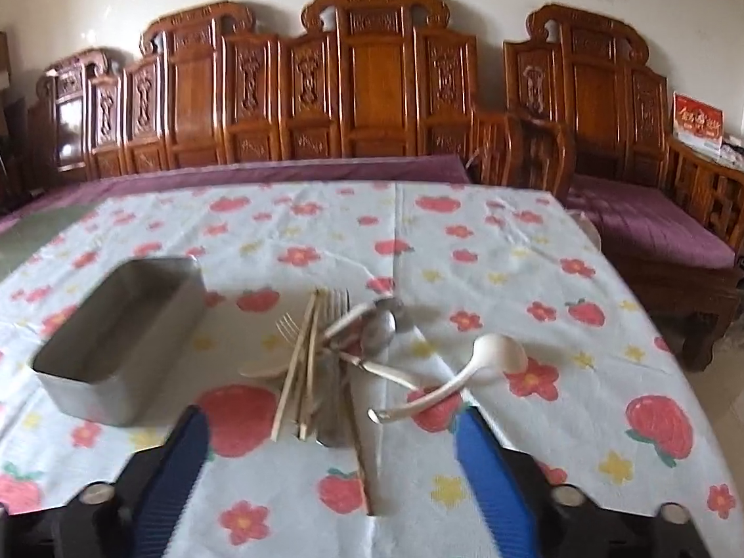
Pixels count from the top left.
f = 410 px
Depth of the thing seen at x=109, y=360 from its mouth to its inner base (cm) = 5.2
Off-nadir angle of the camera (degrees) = 58
